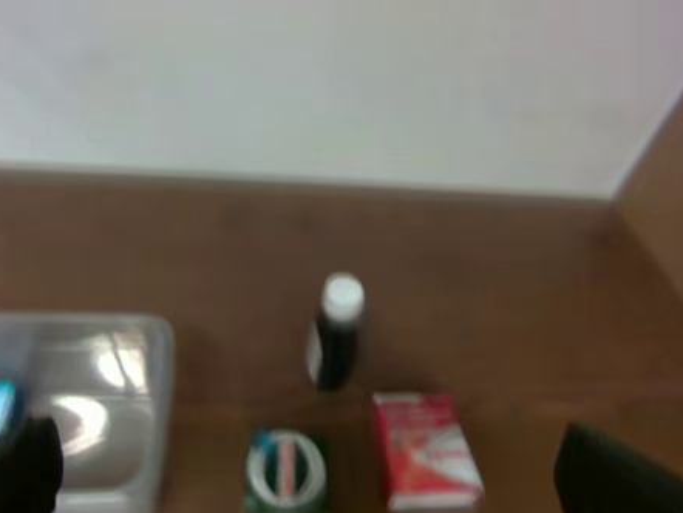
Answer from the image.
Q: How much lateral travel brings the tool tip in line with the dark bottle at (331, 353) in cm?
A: Something like 1.8 centimetres right.
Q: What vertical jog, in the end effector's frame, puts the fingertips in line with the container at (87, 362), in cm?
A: Shift 14.9 centimetres down.
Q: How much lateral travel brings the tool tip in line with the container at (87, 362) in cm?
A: Something like 17.1 centimetres left.
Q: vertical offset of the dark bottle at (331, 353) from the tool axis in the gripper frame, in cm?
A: You'd move 15.6 centimetres down.
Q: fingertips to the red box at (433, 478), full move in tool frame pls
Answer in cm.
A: Shift 9.2 centimetres right, 22.0 centimetres down and 20.5 centimetres forward.
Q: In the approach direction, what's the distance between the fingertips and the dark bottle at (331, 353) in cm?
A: The dark bottle at (331, 353) is 27.6 centimetres ahead.
